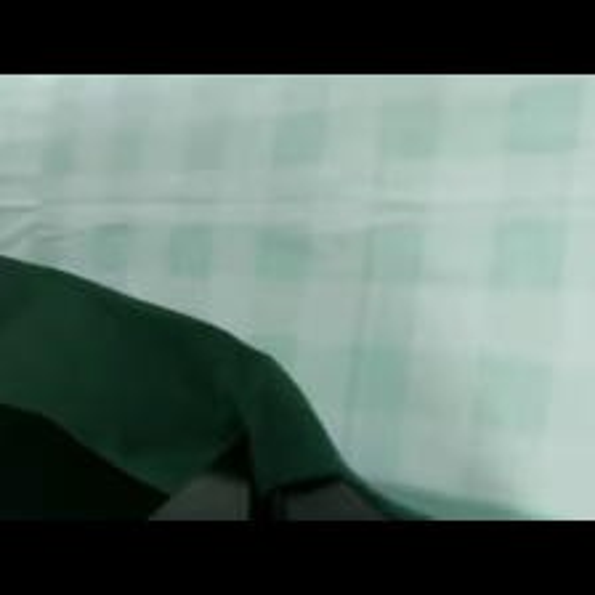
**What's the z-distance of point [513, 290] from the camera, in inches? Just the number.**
13.9

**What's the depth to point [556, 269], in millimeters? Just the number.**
344

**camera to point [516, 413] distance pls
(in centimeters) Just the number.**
34.2

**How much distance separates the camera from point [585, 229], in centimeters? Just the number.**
34.0

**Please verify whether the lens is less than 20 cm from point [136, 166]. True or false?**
false

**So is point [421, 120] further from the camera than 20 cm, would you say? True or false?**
true

